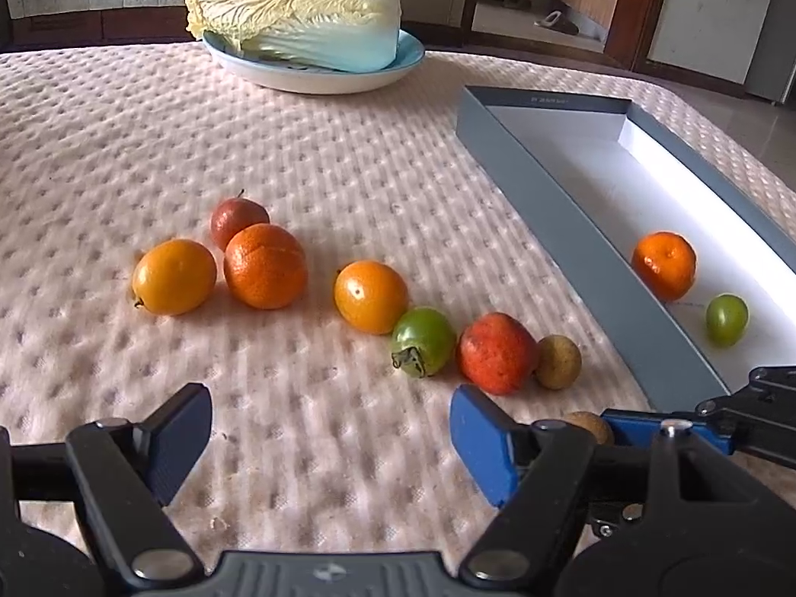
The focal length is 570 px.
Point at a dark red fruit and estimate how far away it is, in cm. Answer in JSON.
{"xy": [239, 220], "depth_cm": 27.3}
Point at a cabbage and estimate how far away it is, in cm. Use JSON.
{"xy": [296, 22], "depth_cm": 45.5}
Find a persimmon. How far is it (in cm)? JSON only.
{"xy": [372, 297], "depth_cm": 24.2}
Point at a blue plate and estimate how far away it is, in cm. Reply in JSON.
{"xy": [319, 79], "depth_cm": 43.3}
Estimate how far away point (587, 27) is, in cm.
285.0
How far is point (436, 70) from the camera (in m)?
0.55
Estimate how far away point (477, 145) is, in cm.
39.1
